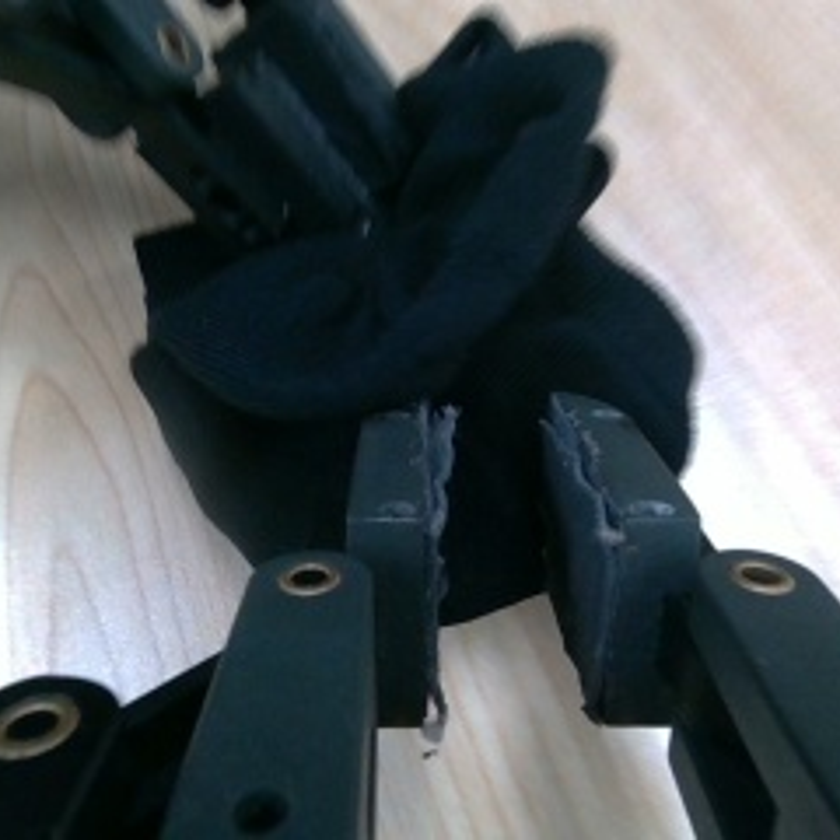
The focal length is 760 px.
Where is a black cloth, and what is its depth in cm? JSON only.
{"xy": [470, 309], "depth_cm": 8.2}
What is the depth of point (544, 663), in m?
0.119
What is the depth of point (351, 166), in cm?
10.6
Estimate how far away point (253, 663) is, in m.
0.058
